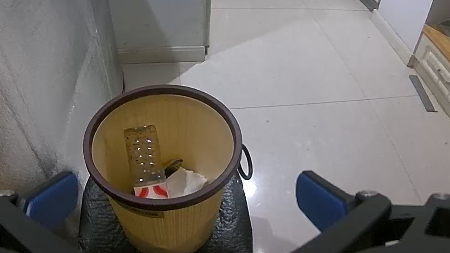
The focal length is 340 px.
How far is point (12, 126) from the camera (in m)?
0.46
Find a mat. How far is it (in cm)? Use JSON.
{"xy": [235, 234], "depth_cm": 66.0}
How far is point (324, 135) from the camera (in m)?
1.18
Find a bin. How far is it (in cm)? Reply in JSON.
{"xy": [162, 175], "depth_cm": 58.7}
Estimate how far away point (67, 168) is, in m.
0.67
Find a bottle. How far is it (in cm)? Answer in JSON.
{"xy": [143, 155], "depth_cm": 59.8}
